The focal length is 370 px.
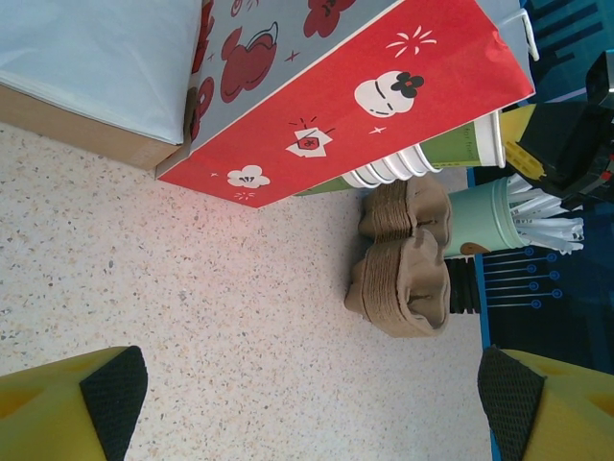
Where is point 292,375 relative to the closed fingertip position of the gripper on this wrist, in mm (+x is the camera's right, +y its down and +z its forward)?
(-17, 117, 295)

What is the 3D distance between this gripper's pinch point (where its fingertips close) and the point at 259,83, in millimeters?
187

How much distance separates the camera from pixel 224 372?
1.095ft

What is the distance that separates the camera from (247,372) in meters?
0.35

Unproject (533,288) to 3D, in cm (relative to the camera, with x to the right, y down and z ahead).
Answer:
(46.8, 12.1, 76.4)

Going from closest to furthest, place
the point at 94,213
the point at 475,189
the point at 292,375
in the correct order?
the point at 94,213 < the point at 292,375 < the point at 475,189

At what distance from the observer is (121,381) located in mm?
82

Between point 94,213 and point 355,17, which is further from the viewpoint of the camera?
point 94,213

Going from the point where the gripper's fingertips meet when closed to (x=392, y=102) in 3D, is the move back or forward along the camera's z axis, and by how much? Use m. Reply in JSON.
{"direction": "forward", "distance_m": 0.132}

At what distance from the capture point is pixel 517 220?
56.7 centimetres

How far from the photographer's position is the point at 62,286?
0.26 meters

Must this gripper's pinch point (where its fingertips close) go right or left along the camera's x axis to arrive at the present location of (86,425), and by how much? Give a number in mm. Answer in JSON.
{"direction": "left", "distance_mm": 43}

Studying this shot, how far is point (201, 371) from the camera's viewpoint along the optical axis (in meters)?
0.32

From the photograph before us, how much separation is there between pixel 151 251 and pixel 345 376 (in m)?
0.27

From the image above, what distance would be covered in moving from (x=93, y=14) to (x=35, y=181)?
0.397ft

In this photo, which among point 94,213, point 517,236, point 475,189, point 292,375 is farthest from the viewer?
point 475,189

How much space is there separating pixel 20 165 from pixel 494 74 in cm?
30.7

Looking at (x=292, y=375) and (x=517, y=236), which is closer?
(x=292, y=375)

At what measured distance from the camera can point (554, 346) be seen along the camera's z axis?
2.334 ft

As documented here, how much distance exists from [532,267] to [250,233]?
66.3 cm

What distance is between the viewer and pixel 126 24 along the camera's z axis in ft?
0.87

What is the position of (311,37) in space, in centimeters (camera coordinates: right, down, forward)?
(0.2, -10.3, 20.0)

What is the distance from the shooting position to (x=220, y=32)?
11.32 inches

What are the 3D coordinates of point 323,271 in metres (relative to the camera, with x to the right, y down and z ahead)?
(0.020, 0.050, 0.453)

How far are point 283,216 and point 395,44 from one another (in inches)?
10.33

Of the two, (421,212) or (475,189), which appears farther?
(475,189)

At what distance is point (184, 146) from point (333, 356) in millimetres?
288
